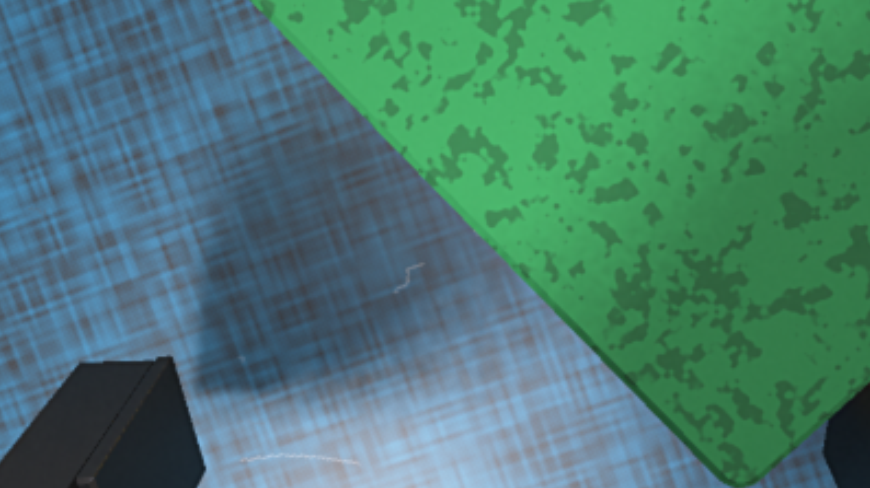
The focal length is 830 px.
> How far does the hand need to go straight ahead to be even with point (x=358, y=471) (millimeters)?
8 millimeters.
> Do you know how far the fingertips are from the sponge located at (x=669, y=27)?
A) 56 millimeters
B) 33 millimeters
A) 56 millimeters
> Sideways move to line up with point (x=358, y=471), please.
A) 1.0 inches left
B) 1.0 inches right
A) 1.0 inches left
